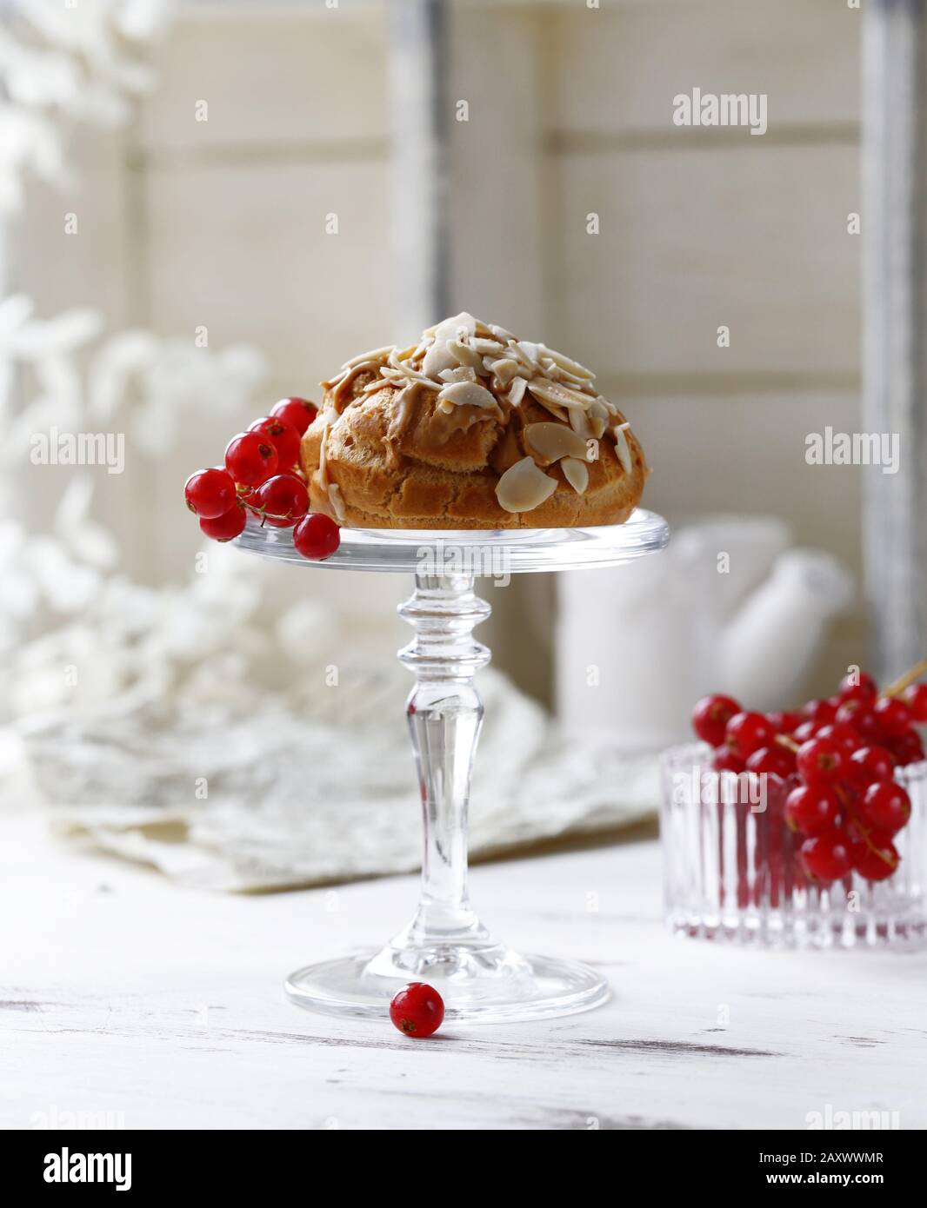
**Width across the red currant bunch seen at column 263, row 485, please.**
2.8 centimetres

**Is the golden baked crust seen at column 461, row 451 or the glass cake stand seen at column 450, row 766 the larger object?**
The glass cake stand

**For the log: distance between the red currant bunch seen at column 263, row 485 and the golden baked crust seen at column 461, row 451?**
4.2 centimetres

